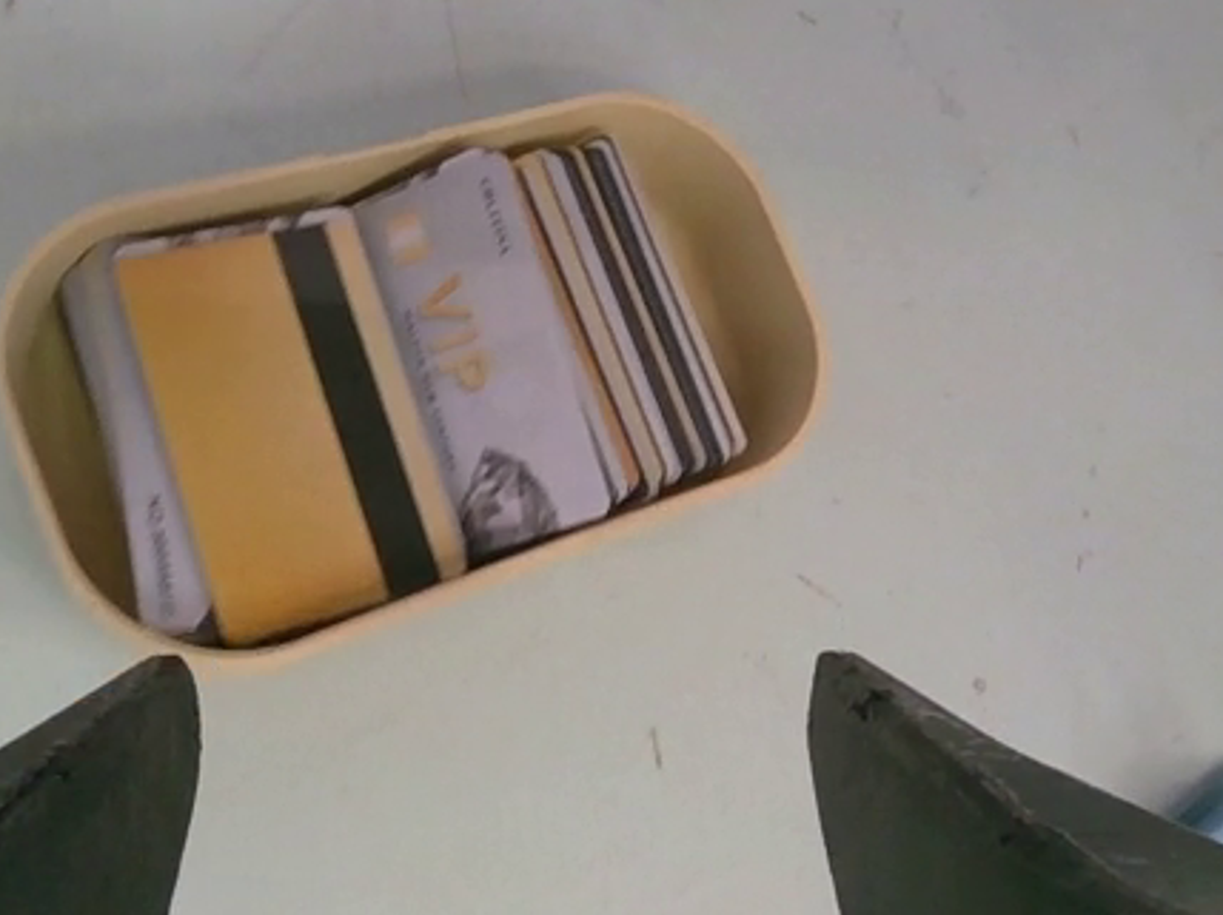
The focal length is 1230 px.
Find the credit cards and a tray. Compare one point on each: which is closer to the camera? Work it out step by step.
Credit cards: at (354, 391), depth ≈ 26.9 cm
Tray: at (27, 420), depth ≈ 24.2 cm
Depths: 24.2 < 26.9
Answer: tray
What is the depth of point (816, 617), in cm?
33.8
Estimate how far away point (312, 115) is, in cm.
32.0
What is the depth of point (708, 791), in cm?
31.6
